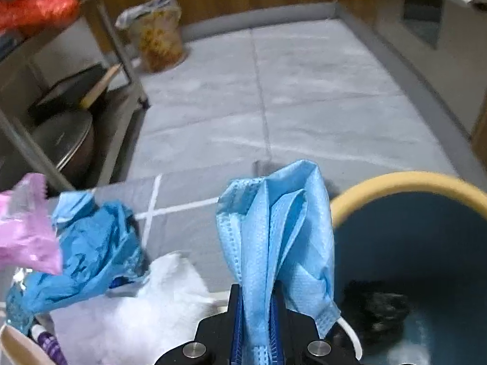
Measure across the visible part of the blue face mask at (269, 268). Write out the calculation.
Actual span ≈ 4.8 cm
Edge pixels: (232, 276), (334, 256)
Apparent span = √((334 - 232)² + (276 - 256)²) = 104 px
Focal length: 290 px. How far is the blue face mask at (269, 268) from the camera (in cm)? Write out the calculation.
Distance = focal length × actual span / apparent span = 290 × 4.8 / 104 = 13.4 cm
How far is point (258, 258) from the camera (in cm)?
12.2
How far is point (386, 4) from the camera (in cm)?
66.1
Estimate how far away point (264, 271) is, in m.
0.119
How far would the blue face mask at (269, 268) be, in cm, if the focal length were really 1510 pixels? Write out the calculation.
Distance = focal length × actual span / apparent span = 1510 × 4.8 / 104 = 69.7 cm
